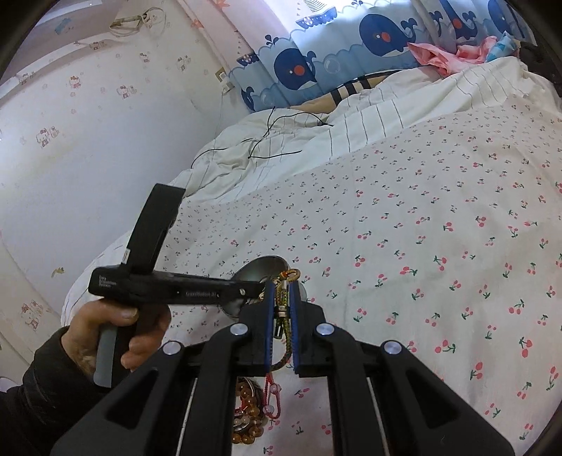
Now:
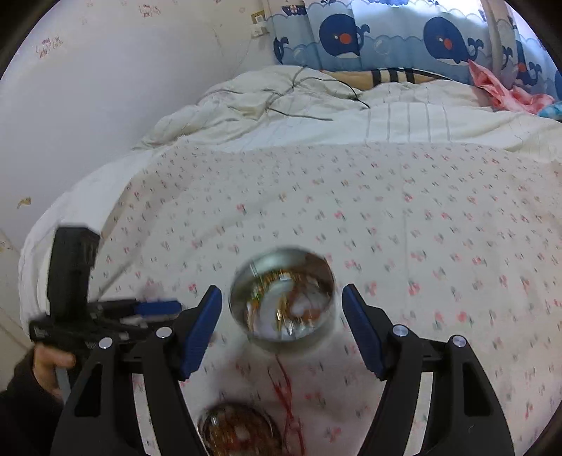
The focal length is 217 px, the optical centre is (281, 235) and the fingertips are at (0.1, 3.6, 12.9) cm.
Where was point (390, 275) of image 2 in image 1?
[341, 258]
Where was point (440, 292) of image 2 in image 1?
[383, 257]
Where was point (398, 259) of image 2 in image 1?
[348, 244]
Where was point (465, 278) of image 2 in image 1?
[409, 238]
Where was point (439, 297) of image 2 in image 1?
[383, 261]
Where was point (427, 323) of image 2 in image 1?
[371, 284]
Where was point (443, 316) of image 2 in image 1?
[385, 275]
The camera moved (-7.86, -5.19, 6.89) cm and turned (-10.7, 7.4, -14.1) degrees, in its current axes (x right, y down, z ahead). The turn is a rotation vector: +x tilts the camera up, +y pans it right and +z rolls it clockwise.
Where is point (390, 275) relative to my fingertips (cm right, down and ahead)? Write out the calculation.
Match in image 1: (341, 258)
Lens distortion: too large to triangulate
Depth ≈ 20.8 cm
Right of the camera ≈ 11.6 cm
Down from the camera ≈ 4.3 cm
Offset = (right, down, depth) - fingertips = (11.6, 4.3, 20.8) - (0.1, 3.6, 12.9) = (11.5, 0.7, 7.9) cm
Is that point where the fingertips would close? no
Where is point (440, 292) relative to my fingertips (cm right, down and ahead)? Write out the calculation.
Match in image 1: (383, 257)
Lens distortion: too large to triangulate
Depth ≈ 16.9 cm
Right of the camera ≈ 15.9 cm
Down from the camera ≈ 5.7 cm
Offset = (right, down, depth) - fingertips = (15.9, 5.7, 16.9) - (0.1, 3.6, 12.9) = (15.8, 2.1, 4.0) cm
Is that point where the fingertips would close? no
